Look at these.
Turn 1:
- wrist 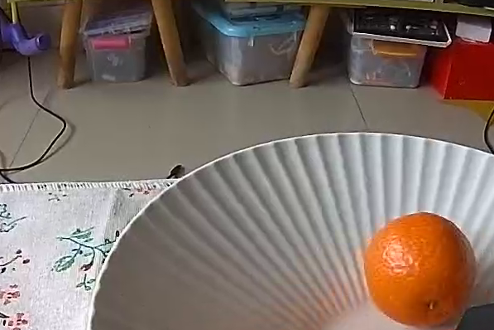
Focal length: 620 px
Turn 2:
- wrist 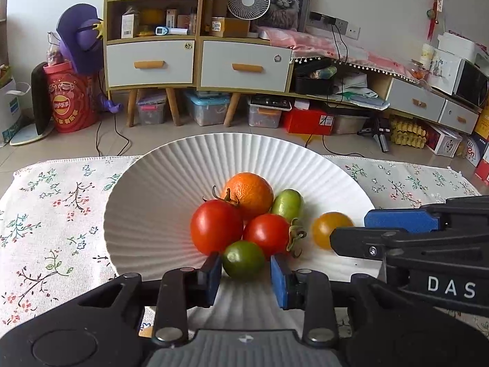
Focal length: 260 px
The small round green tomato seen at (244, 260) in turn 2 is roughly 0.025 m across.
